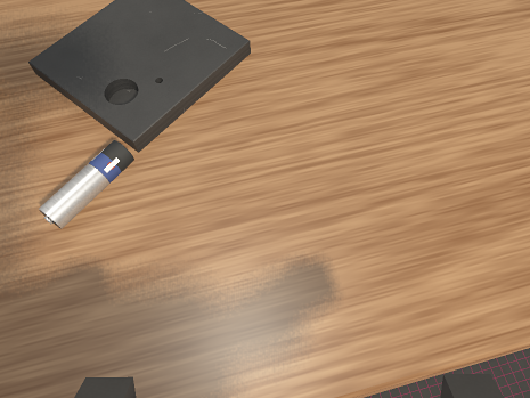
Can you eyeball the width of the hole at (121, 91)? about 2 centimetres
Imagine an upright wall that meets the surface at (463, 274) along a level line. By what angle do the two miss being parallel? about 90°
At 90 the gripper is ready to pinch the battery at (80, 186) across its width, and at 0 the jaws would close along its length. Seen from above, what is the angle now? about 53°
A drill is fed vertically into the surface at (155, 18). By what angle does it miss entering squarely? about 0°
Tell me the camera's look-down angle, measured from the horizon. about 62°
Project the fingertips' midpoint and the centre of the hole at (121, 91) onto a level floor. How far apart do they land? about 19 centimetres
